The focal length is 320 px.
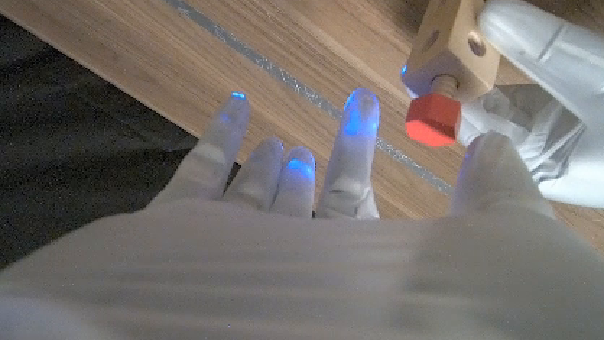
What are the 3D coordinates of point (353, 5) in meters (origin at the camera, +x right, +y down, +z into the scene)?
(0.049, -0.143, 0.311)

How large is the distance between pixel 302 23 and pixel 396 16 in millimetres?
97

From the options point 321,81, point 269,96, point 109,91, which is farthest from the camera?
point 109,91

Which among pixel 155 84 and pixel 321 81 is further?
pixel 155 84

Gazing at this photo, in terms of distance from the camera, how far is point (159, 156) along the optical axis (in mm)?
576

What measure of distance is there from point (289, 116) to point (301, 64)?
0.090m

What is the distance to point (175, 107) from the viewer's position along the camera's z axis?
0.557 metres

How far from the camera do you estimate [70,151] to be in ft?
1.717

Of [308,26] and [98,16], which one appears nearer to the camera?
[308,26]

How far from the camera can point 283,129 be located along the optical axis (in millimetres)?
489

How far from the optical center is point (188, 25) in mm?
406

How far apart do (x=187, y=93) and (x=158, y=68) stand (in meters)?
0.050

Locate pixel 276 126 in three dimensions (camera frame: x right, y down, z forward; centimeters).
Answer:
(-3.8, -5.9, 49.0)

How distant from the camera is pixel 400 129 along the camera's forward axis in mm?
401

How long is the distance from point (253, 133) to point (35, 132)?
33.9cm

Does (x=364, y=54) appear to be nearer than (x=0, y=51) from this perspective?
Yes

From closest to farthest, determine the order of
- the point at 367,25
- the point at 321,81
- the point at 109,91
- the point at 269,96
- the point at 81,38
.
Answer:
the point at 367,25
the point at 321,81
the point at 269,96
the point at 81,38
the point at 109,91

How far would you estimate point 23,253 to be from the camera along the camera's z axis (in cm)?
45.5

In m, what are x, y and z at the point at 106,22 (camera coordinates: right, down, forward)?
(-0.270, -0.187, 0.459)

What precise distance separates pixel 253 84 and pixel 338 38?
0.475ft

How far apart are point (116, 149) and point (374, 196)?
44.0cm

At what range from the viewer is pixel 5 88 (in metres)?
0.519

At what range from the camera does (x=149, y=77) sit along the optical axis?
51.7 cm
